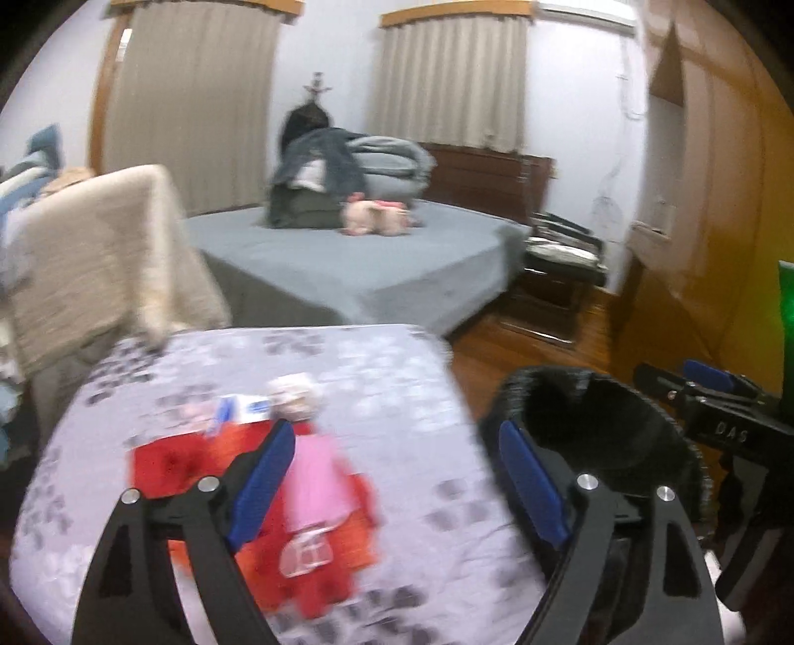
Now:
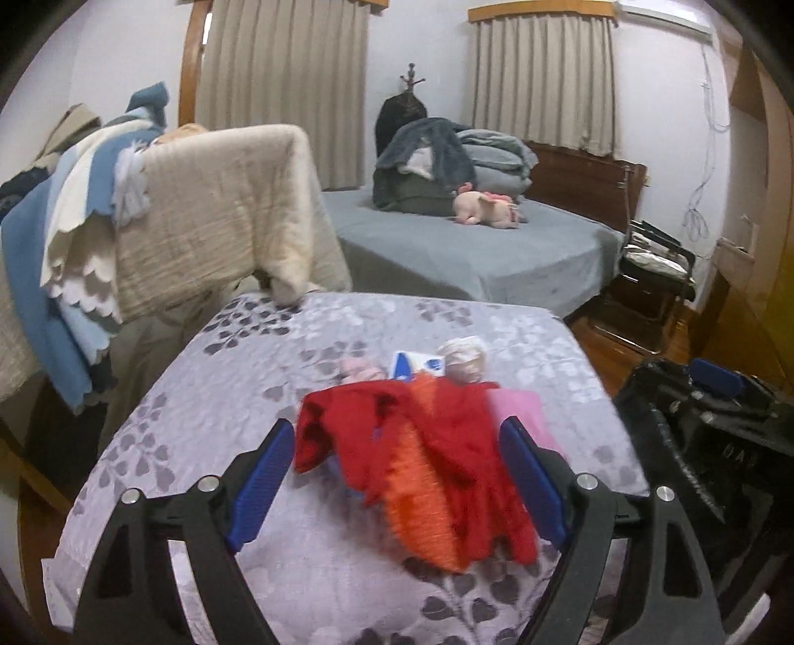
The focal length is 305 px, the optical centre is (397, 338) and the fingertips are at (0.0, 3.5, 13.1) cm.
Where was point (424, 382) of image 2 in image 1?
[226, 433]
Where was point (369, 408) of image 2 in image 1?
[162, 465]
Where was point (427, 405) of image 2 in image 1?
[228, 455]
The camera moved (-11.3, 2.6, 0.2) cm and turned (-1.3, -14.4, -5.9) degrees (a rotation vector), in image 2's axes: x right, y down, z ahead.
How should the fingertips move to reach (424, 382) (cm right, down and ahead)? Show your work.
Match in image 1: (226, 433)
Lens distortion: too large to triangulate
Depth ≈ 24.9 cm
Right of the camera = (x − centre x) × depth ÷ focal length = (424 − 397) × 24.9 ÷ 305 = 2.2 cm
Down from the camera = (y − centre y) × depth ÷ focal length = (382 − 338) × 24.9 ÷ 305 = 3.6 cm
Offset = (right, down, depth) − fingertips = (2.2, 3.6, 24.9) − (0.0, 3.5, 13.1) = (2.2, 0.1, 11.8) cm
If I closed now, would that point be between the fingertips? no
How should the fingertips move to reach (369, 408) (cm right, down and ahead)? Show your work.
Match in image 1: (162, 465)
Lens distortion: too large to triangulate
Depth ≈ 18.9 cm
Right of the camera ≈ -1.7 cm
Down from the camera ≈ 4.5 cm
Offset = (right, down, depth) − fingertips = (-1.7, 4.5, 18.9) − (0.0, 3.5, 13.1) = (-1.7, 1.0, 5.8) cm
If I closed now, would that point be between the fingertips? no
